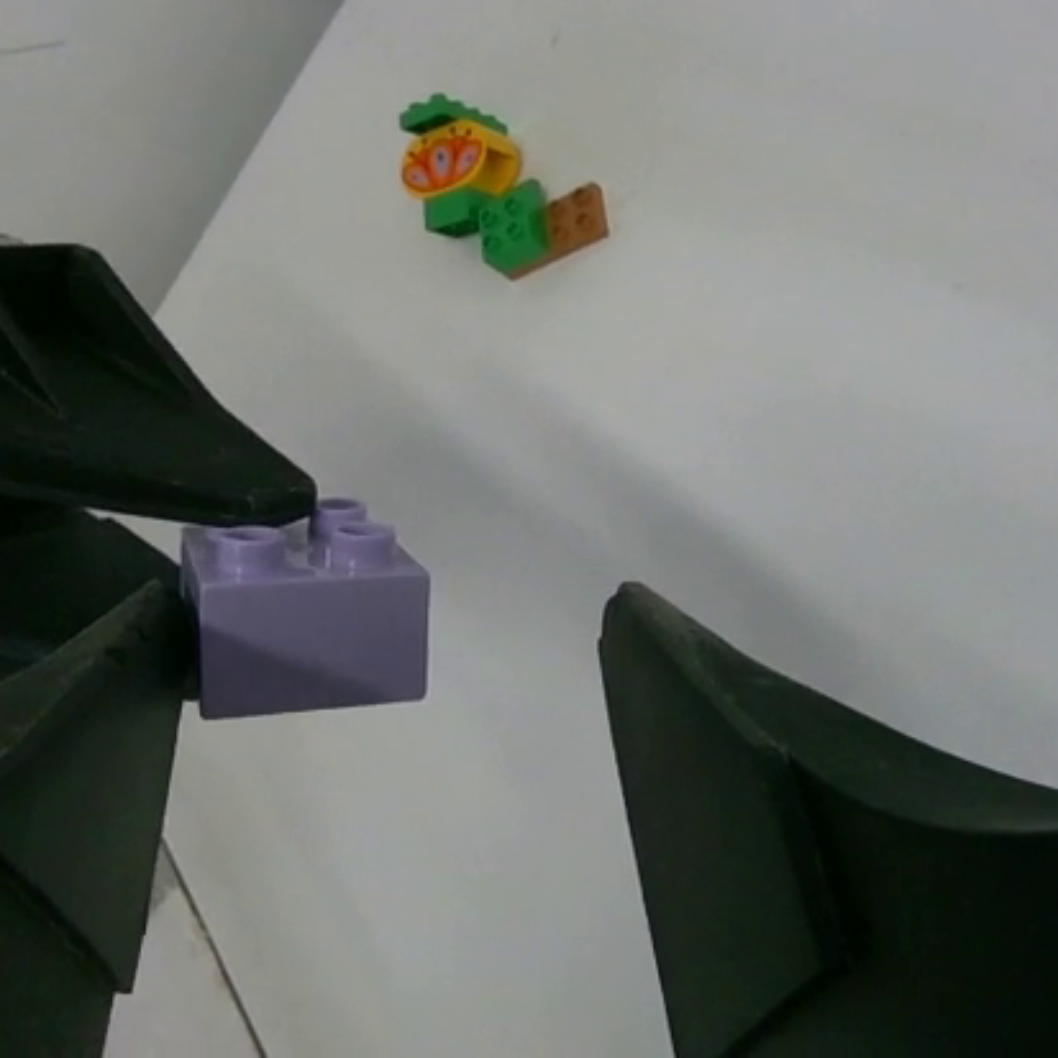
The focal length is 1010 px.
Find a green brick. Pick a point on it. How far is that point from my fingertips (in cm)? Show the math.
Where the fingertips would meet: pixel (396, 608), depth ~ 14.9 cm
Green brick: pixel (513, 219), depth ~ 54.3 cm
Forward = object depth - fingertip depth = 54.3 - 14.9 = 39.4 cm
Right of the fingertips ~ 5.8 cm
Down from the fingertips ~ -14.8 cm
Straight-line distance = sqrt(forward**2 + right**2 + down**2) = sqrt(39.4**2 + 5.8**2 + (-14.8)**2) = 42.5 cm
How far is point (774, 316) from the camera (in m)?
0.459
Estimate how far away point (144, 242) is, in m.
0.856
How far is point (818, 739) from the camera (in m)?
0.086
